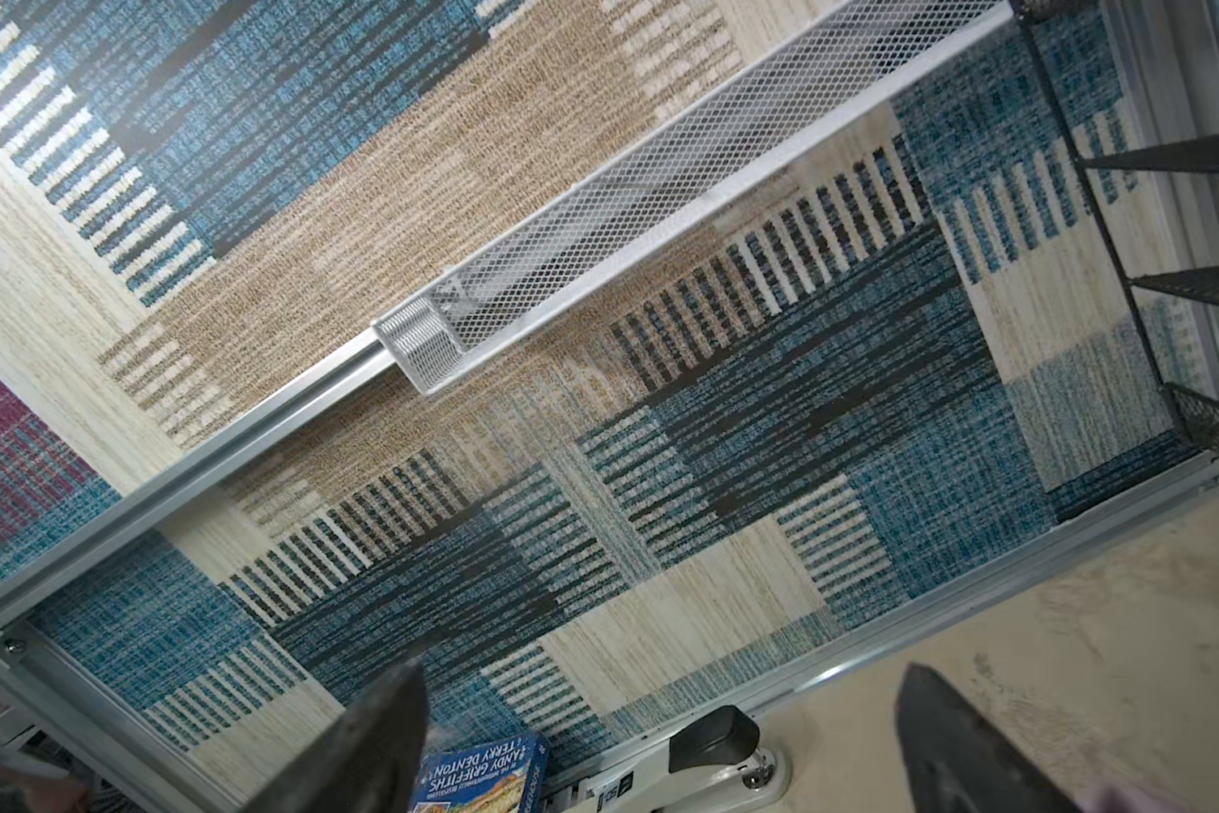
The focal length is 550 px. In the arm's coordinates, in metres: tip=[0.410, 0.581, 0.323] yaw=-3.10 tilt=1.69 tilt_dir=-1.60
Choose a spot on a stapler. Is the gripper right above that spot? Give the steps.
Stapler: at (684, 774)
Where the gripper would land: below the image
Offset right in the image ≈ -0.131 m
Offset up in the image ≈ 0.215 m
Image right, in the arm's axes = (cos(yaw), sin(yaw)) = (cos(-3.10), sin(-3.10)) = (-0.999, -0.042)
Image up, in the arm's axes = (-sin(yaw), cos(yaw)) = (0.042, -0.999)
Move = offset right × image right + offset up × image up = -0.131 × (-0.999, -0.042) + 0.215 × (0.042, -0.999) = (0.140, -0.209) m
Target = tip + move = (0.410, 0.581) + (0.140, -0.209) = (0.550, 0.372) m
Distance to move = √(0.140² + (-0.209)²) = 0.252 m
Lined up (within 0.02 m)? 0.252 ≥ 0.02, so no
